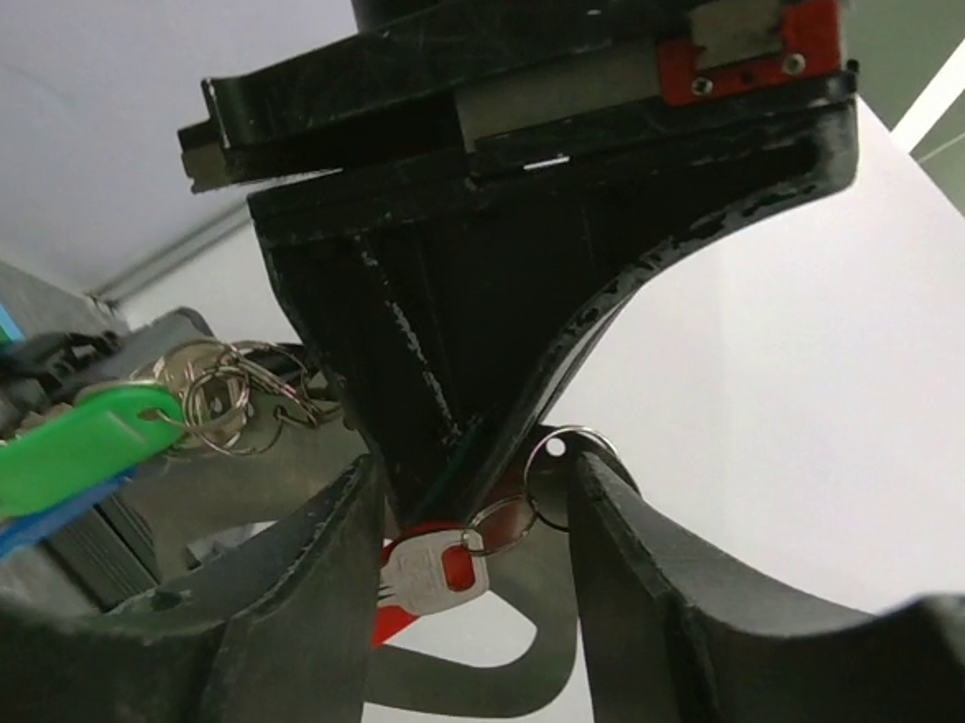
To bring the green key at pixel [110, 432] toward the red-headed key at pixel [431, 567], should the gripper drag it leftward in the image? No.
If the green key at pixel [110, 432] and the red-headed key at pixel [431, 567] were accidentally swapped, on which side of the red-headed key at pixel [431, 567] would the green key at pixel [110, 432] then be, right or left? Right.
